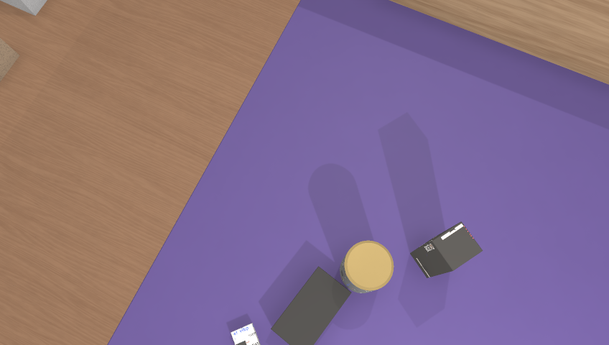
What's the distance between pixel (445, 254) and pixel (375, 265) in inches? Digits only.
4
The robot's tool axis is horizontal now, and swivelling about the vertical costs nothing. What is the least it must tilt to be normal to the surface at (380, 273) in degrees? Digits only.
90
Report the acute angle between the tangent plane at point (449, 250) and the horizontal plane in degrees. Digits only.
0
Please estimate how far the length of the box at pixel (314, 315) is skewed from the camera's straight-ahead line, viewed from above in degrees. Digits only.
39
